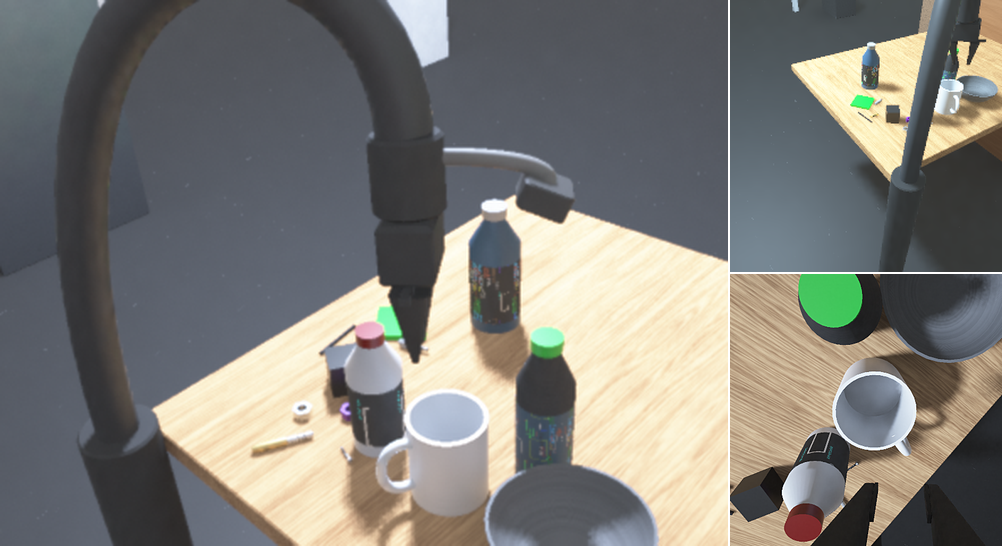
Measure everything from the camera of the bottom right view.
Looking at the image, does the mug near (874, 406) sit to the right of the end effector? Yes or no? Answer: no
How far is the bottle near (815, 483) from my fingertips in millimeters? Answer: about 104mm
how much do we translate the arm in the plane normal to the approach direction to target the cube near (758, 494)
Use millimeters. Answer: 178mm to the left and 100mm down
tcp to the mug near (874, 406) along the approach axis, how far
Use millimeters. Answer: about 172mm
